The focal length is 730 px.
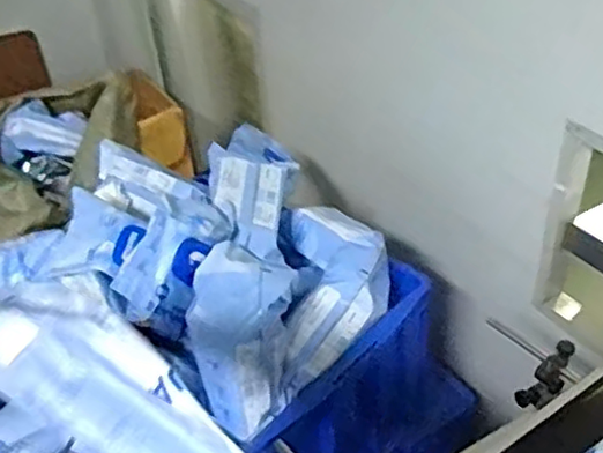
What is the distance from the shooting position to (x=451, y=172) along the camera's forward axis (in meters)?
1.44

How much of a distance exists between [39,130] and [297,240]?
2.354 ft

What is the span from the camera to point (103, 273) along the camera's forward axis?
3.602 ft

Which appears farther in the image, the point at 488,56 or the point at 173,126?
the point at 173,126

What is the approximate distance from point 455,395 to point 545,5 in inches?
29.41

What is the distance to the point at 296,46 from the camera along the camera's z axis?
1897mm

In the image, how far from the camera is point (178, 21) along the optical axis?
2.60m

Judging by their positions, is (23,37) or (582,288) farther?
(23,37)

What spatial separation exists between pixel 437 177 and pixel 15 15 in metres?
1.78

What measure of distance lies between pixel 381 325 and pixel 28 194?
85.7 cm

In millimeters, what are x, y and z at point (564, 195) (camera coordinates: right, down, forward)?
(403, -49, 1087)

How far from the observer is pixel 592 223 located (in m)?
1.12

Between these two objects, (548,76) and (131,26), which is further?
(131,26)

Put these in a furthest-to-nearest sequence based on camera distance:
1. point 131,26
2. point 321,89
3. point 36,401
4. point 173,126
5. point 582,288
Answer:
point 131,26 → point 173,126 → point 321,89 → point 582,288 → point 36,401

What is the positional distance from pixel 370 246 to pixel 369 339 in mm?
158

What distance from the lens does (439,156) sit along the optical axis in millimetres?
1466

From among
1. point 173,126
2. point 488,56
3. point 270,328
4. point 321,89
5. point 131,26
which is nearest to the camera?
point 270,328

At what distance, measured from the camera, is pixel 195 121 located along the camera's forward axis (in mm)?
2766

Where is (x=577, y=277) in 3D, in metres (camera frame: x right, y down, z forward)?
(0.463, 0.084, 1.175)

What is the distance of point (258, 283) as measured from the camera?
1038 millimetres

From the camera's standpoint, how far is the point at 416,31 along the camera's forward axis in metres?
1.63

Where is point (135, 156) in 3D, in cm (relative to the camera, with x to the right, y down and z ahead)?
(-27.0, -11.2, 130.2)

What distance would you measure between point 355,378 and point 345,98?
2.765 feet
